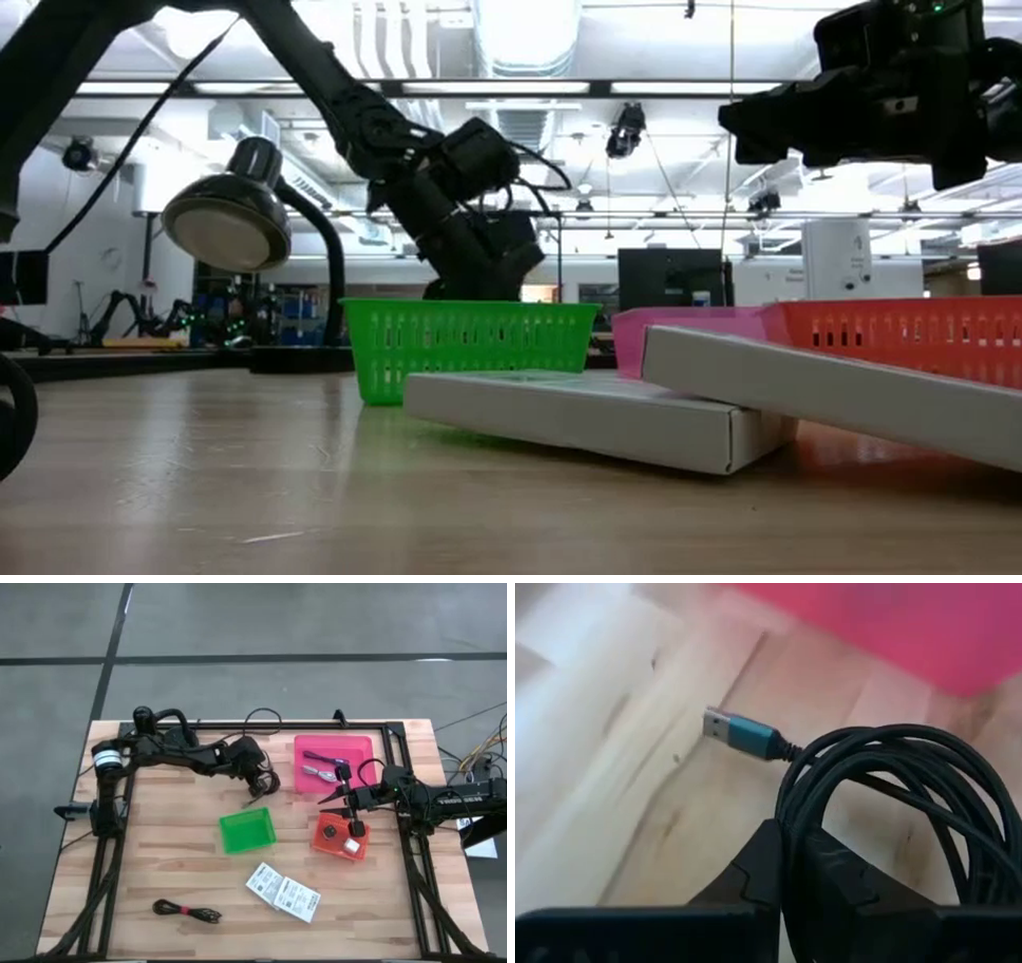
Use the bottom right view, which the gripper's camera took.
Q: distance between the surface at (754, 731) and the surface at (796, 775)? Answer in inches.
In the real scene, the surface at (754, 731) and the surface at (796, 775) are separated by 1.0 inches, point to point.
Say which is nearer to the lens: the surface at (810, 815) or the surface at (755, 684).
When the surface at (810, 815) and the surface at (755, 684) are compared by distance to the camera, the closer is the surface at (810, 815).
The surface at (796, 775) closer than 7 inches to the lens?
Yep.
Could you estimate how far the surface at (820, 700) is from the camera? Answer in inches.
The z-distance from the camera to the surface at (820, 700) is 6.4 inches.
